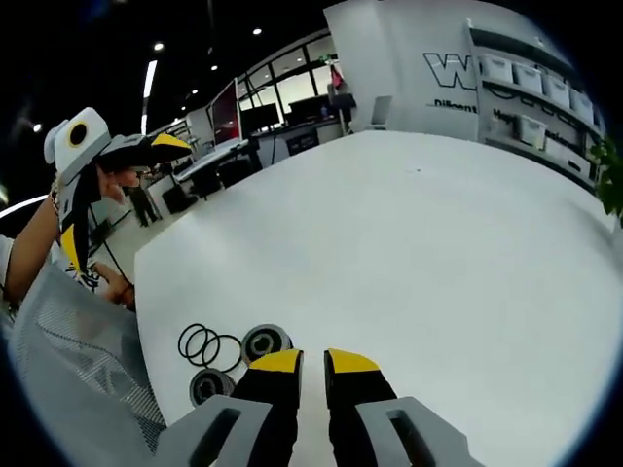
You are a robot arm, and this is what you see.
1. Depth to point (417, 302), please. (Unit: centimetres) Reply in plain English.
The z-distance from the camera to point (417, 302) is 16.7 centimeters.
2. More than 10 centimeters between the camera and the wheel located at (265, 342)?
yes
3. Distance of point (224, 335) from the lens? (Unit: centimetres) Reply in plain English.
From the lens, point (224, 335) is about 17.9 centimeters away.
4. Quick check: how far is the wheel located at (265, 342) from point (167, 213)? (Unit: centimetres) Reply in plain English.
As the crow flies, the wheel located at (265, 342) to point (167, 213) is 352.0 centimeters.
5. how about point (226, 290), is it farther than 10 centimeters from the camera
yes
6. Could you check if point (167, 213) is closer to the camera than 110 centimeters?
no
